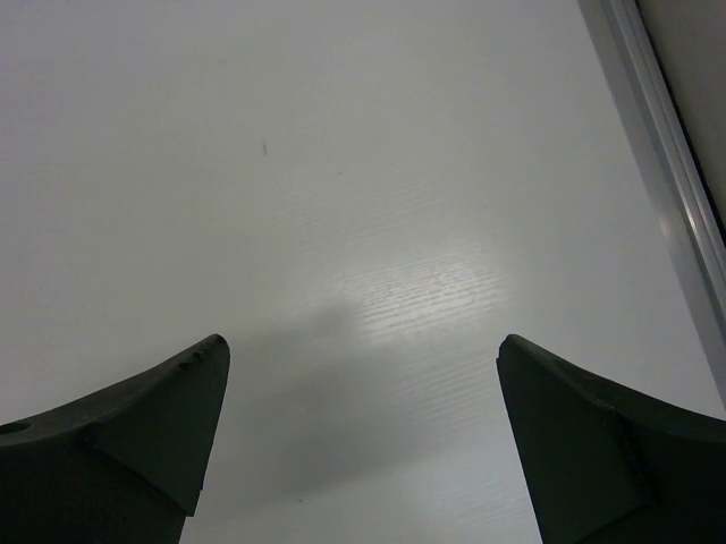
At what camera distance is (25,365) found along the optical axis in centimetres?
29.1

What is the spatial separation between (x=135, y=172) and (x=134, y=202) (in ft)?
0.070

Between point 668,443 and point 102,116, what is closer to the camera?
point 668,443

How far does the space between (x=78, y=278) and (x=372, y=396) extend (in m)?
0.215

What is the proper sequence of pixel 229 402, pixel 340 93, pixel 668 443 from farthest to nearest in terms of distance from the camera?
pixel 340 93 > pixel 229 402 > pixel 668 443

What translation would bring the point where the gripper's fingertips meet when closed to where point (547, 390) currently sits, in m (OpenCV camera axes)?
(0.045, 0.005, -0.041)

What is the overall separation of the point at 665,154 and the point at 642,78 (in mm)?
66

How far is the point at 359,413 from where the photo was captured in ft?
0.994

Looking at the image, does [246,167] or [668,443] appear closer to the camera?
[668,443]

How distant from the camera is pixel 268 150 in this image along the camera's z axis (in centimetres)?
31.9

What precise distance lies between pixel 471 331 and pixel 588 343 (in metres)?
0.086

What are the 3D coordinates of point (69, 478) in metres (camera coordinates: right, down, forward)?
(-0.047, 0.032, 0.069)

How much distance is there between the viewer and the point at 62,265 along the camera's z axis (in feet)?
0.984

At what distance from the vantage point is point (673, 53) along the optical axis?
0.383 meters

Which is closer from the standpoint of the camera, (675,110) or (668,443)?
(668,443)

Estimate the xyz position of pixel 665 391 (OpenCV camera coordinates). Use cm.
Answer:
(21.5, 8.5, 32.0)

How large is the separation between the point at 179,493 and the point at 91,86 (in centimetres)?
31.8

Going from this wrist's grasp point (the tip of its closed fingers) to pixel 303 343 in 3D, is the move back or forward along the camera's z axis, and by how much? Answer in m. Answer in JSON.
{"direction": "forward", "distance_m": 0.157}

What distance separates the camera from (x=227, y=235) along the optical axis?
31.1 cm

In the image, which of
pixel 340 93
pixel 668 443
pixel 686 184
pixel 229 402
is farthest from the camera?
pixel 686 184

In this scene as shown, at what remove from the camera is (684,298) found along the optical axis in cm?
33.1

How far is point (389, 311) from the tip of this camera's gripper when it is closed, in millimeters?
164

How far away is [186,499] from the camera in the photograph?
112 mm

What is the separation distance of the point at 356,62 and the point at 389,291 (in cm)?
17.3

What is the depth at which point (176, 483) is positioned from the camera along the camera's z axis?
106mm

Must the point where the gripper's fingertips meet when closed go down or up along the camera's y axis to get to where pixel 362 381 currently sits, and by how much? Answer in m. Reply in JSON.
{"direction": "down", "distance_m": 0.050}

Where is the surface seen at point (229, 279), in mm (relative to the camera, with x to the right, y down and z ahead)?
(-96, 3, 307)
